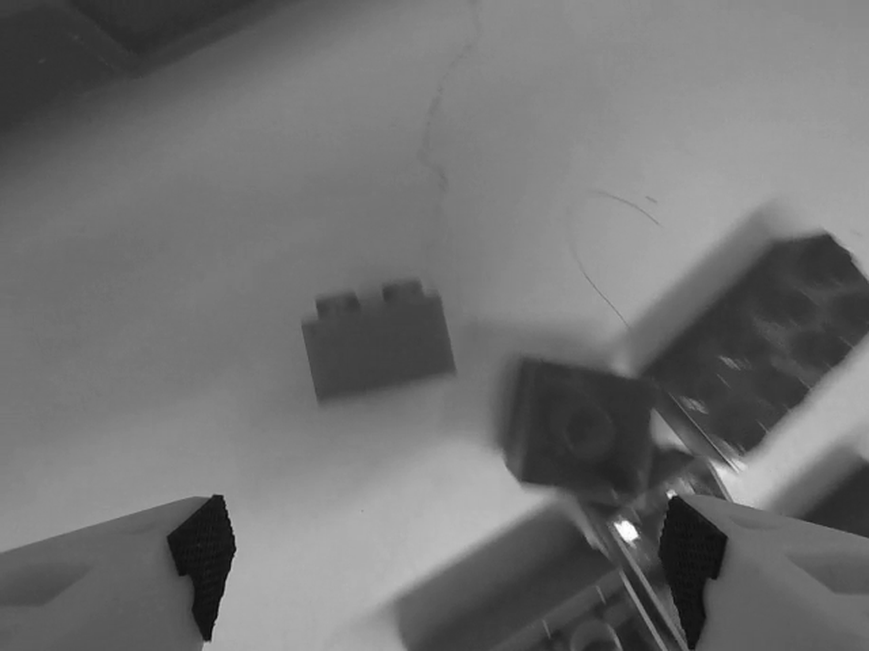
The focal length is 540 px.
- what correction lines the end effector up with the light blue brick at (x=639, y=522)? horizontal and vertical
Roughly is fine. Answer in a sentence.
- Translate 2 inches right and 1 inch down.
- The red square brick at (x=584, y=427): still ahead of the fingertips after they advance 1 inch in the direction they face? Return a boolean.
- True
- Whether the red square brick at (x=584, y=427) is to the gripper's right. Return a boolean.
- True
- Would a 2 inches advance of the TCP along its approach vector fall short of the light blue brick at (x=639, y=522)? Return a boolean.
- False
